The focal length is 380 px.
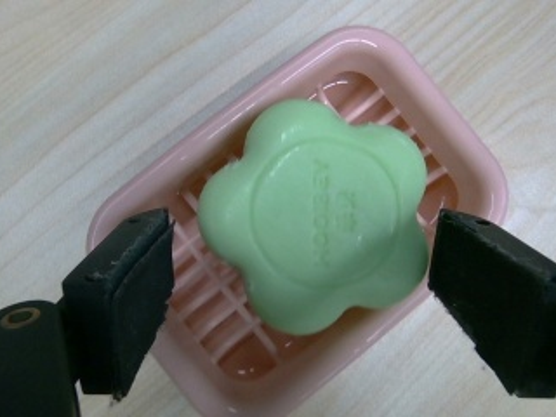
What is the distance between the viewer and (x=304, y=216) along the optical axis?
0.097m

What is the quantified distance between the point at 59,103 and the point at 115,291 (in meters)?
0.112

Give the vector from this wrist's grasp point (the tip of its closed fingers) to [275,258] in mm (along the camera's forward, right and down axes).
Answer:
(-16, -8, 6)

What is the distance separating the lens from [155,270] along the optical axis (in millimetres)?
81

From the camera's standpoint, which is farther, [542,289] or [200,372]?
[200,372]

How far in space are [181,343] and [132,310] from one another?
0.052 m

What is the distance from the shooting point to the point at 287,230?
0.097m

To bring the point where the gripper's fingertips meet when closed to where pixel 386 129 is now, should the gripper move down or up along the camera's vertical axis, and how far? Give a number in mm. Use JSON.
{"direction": "up", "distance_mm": 29}

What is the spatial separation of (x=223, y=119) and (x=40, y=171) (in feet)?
0.258

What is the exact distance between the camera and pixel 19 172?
14.1cm

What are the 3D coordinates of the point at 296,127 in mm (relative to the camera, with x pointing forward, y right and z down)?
(101, 5, -22)

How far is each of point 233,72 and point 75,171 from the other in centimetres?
7.4

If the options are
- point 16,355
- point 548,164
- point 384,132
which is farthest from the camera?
point 548,164

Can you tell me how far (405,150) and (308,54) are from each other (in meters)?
0.047

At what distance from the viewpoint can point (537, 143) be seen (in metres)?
0.162

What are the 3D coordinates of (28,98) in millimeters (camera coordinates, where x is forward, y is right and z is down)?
(144, -98, -43)

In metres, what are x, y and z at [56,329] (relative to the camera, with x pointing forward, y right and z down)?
(0.060, -0.036, 0.020)

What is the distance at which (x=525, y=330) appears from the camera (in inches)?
2.73

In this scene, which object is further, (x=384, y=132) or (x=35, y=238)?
(x=35, y=238)

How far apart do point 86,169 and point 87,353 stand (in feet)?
0.316

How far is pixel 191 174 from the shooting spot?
0.123 metres

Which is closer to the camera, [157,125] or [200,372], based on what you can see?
[200,372]

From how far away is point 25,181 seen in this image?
141 millimetres

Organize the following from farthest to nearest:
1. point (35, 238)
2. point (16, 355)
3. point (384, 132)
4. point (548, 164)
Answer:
point (548, 164)
point (35, 238)
point (384, 132)
point (16, 355)

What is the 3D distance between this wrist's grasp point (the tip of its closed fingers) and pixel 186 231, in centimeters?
4.4

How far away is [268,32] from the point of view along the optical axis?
154 mm

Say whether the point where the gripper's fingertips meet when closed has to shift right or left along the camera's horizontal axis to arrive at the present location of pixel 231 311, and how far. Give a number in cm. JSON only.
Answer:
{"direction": "left", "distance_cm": 2.4}
